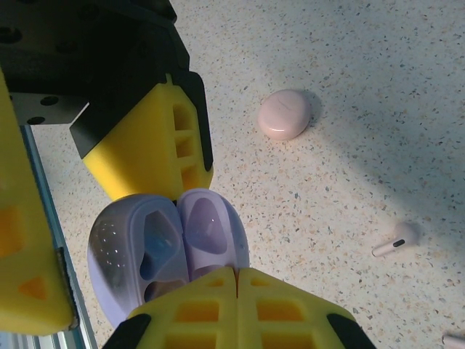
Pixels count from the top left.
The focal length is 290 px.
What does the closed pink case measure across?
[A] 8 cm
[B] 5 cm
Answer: [B] 5 cm
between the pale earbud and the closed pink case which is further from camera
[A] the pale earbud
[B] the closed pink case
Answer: [B] the closed pink case
